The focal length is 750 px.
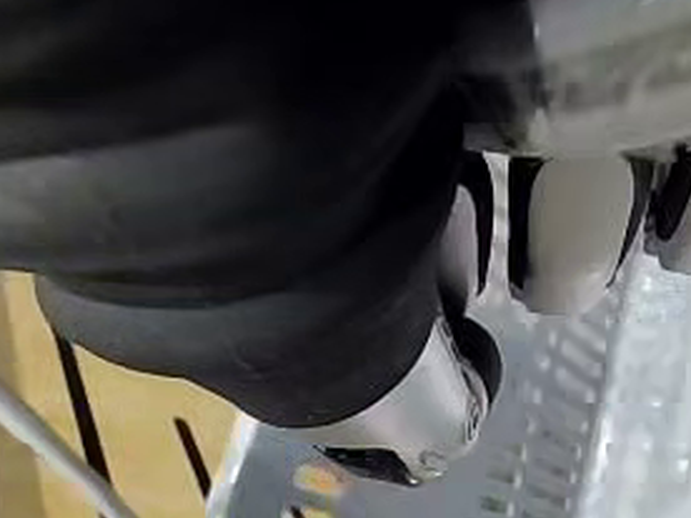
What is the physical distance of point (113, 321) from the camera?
75 millimetres

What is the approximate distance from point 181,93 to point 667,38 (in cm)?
3.9

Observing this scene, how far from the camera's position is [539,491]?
1.042 feet

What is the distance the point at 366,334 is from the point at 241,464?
17.0 centimetres

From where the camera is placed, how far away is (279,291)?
0.230 ft

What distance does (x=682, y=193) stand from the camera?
0.10 metres

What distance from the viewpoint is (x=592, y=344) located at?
1.109 feet

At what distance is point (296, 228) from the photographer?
0.07 metres

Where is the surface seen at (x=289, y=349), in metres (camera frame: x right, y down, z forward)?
(-0.005, 0.009, 0.074)

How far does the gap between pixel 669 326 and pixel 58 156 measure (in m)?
0.33

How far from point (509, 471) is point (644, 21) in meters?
0.27

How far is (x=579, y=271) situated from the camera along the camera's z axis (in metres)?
0.10

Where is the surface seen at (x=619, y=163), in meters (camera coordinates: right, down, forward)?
(0.034, -0.012, 0.094)

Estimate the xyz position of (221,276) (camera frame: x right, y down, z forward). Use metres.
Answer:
(-0.011, 0.002, 0.068)

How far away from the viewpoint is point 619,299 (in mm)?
355

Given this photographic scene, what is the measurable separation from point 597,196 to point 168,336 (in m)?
0.06

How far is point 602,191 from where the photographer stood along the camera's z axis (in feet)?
0.31

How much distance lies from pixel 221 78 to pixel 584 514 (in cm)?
32.2
